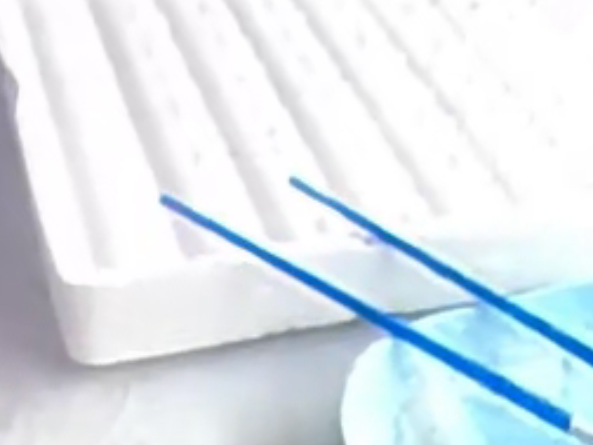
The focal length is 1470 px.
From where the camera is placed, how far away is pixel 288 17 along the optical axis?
0.56 metres

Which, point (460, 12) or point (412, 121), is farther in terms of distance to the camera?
point (460, 12)

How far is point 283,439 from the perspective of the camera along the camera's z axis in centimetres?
39.0

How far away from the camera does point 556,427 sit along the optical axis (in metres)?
0.37

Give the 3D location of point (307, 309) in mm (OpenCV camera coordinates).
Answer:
(3, 24, 409)

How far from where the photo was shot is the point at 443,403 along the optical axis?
0.38m

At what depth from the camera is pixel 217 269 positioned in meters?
0.40

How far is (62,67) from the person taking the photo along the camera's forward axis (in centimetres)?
55.3

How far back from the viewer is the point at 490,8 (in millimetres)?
575

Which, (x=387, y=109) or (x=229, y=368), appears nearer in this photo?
(x=229, y=368)

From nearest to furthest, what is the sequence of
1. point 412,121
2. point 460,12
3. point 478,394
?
point 478,394 < point 412,121 < point 460,12

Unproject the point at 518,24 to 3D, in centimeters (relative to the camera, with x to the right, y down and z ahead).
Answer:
(8.6, -7.7, 56.7)

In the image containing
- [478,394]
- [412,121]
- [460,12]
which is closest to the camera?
[478,394]

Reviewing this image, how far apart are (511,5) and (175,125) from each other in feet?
0.55

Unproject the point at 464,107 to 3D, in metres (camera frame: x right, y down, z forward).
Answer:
(0.059, -0.040, 0.511)

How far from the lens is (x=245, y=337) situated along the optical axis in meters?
0.42

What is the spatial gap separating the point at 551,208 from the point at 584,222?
0.01 m

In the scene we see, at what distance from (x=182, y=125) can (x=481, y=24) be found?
14.0 centimetres

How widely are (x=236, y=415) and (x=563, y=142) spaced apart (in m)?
0.14

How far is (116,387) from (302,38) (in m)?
0.19

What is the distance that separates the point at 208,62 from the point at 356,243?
167 mm

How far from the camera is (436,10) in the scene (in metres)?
0.59
